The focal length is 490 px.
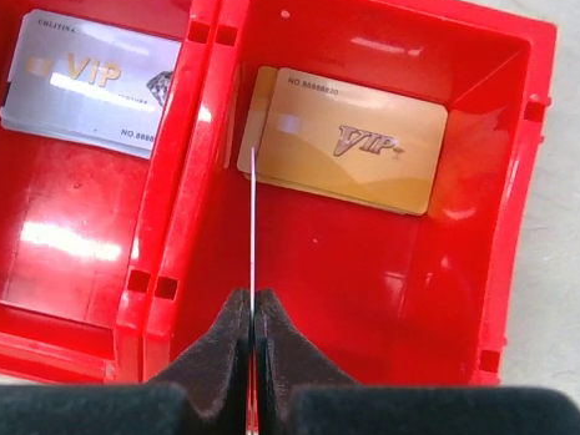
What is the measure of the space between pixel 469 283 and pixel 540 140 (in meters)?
0.057

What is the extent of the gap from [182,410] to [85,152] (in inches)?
8.80

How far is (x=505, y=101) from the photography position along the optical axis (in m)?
0.194

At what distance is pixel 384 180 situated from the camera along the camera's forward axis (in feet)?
0.789

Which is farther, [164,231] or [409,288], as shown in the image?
[409,288]

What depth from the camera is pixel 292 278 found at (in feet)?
0.782

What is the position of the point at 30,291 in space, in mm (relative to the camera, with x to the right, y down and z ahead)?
(-125, 35, 226)

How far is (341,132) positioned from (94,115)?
0.119 m

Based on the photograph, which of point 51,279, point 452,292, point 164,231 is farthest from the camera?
point 51,279

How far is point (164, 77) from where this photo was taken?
9.26 inches

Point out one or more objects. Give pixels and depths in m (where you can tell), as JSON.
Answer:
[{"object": "silver card", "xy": [91, 79], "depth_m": 0.232}, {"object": "thin card", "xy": [252, 241]}, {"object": "gold card", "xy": [356, 141], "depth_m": 0.241}]

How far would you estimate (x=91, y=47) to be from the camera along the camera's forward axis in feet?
0.764

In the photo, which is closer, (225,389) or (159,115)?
(225,389)

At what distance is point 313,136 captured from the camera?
9.43 inches

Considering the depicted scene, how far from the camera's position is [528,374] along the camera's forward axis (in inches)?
9.74

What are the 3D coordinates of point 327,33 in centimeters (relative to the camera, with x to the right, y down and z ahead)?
(1.5, -7.4, 20.4)

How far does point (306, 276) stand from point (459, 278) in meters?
0.074

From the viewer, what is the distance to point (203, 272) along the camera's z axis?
233mm
